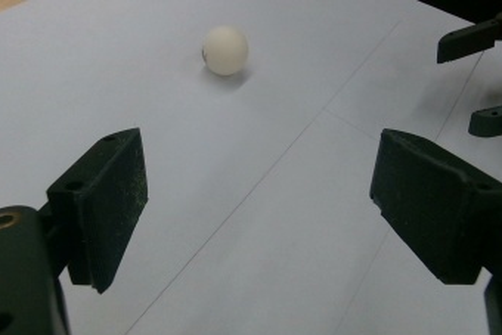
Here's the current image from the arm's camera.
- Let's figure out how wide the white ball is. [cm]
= 3.6
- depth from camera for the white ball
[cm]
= 25.7
